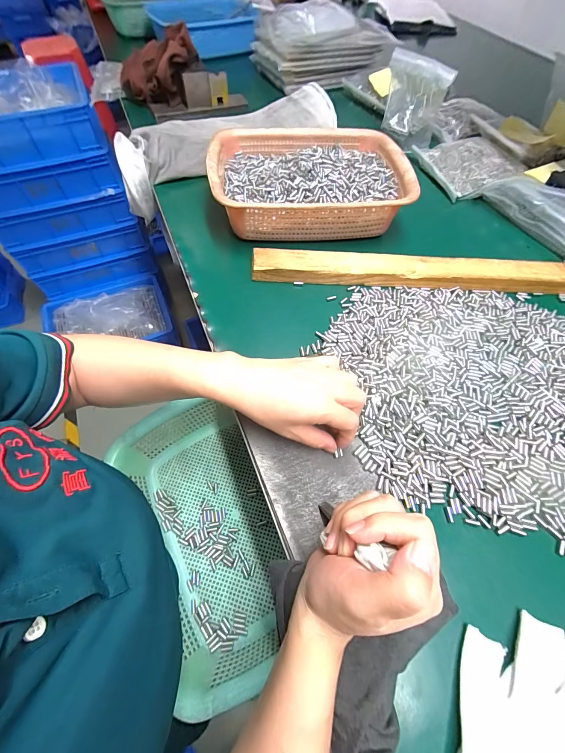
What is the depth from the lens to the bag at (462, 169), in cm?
55.5
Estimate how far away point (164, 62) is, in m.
0.597
